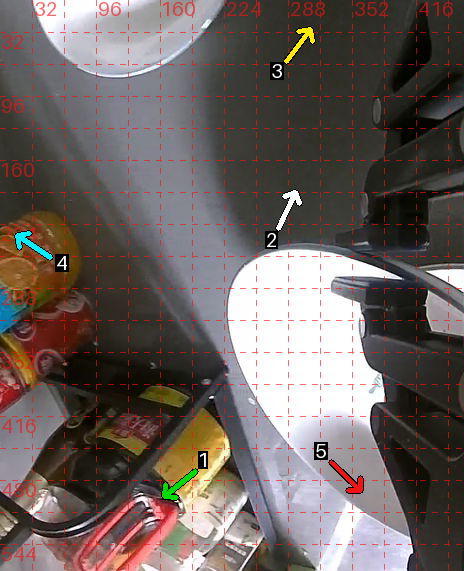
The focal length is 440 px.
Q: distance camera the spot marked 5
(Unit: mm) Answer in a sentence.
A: The camera is separated from the spot marked 5 by 209 millimeters.
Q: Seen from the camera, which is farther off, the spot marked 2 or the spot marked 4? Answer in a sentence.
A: When the spot marked 2 and the spot marked 4 are compared by camera distance, the farther is the spot marked 4.
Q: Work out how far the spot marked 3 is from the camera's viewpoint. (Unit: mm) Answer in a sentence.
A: Looking through the camera, the spot marked 3 is about 208 millimeters away.
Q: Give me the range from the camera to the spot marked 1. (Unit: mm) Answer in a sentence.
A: From where the picture was taken, the spot marked 1 is about 303 millimeters away.
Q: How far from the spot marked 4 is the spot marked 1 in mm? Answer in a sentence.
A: The real-world distance between the spot marked 1 and the spot marked 4 is approximately 240 millimeters.
